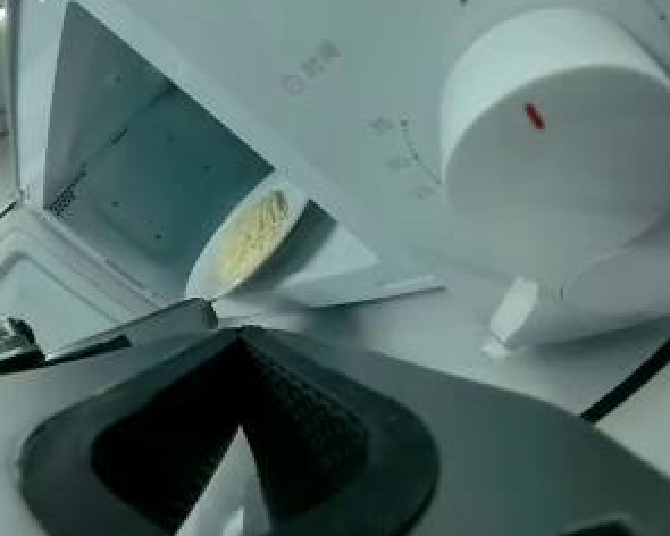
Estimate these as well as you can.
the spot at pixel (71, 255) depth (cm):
28.7
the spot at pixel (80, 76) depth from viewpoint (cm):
13.0
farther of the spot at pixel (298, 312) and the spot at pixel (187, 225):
spot at pixel (187, 225)
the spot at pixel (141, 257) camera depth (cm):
33.8
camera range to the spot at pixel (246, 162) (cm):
45.7
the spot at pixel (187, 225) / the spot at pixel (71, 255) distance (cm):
14.5
